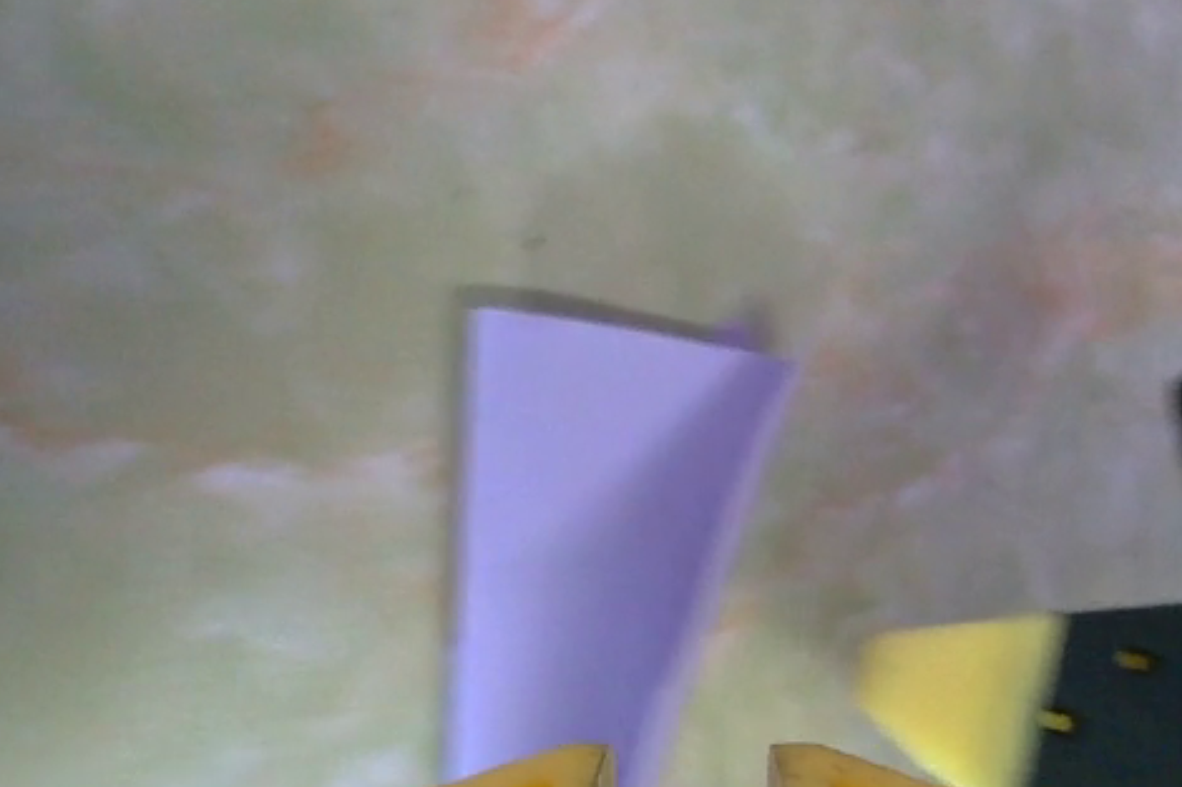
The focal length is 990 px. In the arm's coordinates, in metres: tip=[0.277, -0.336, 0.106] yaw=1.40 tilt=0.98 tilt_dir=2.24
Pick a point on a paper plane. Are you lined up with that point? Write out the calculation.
Paper plane: at (592, 549)
Where the gripper would land if it went straight down: (307, 664)
Gap right in the image: about 0.056 m
Gap up in the image: about 0.020 m
Image right, in the arm's axes = (cos(yaw), sin(yaw)) = (cos(1.40), sin(1.40)) = (0.170, 0.985)
Image up, in the arm's axes = (-sin(yaw), cos(yaw)) = (-0.985, 0.170)
Move = gap right * image right + gap up * image up = 0.056 * (0.170, 0.985) + 0.020 * (-0.985, 0.170) = (-0.010, 0.059) m
Goal = tip + move = (0.277, -0.336) + (-0.010, 0.059) = (0.267, -0.277) m
Length of the move = sqrt((-0.010)^2 + 0.059^2) = 0.060 m
Lined up (within 0.02 m)? 0.060 >= 0.02, so no
